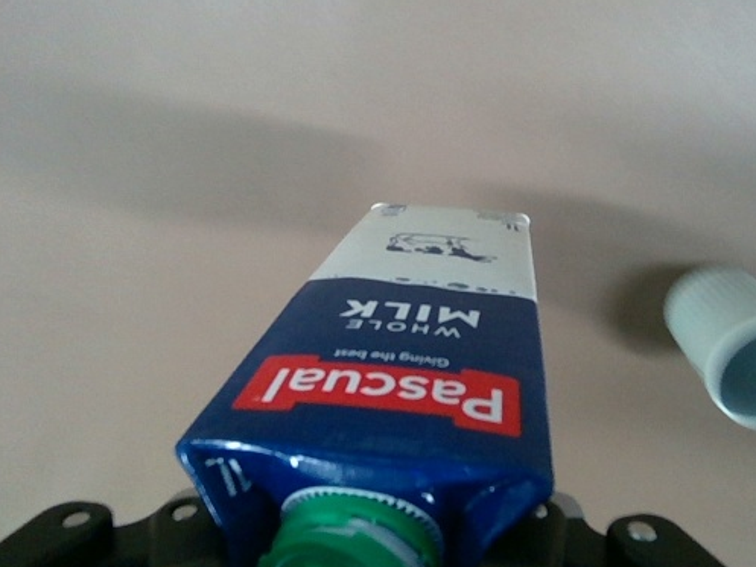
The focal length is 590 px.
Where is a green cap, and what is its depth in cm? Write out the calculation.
Pixel: (355, 552)
Endpoints: (270, 551), (438, 551)
Span in the image = 438 - 270 = 168 px
True span: about 2.9 cm
Distance = focal length * true span / span in the image = 590 * 2.9 / 168 = 10.2 cm
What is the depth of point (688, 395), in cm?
51.0
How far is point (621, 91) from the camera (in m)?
0.418
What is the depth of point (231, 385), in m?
0.119
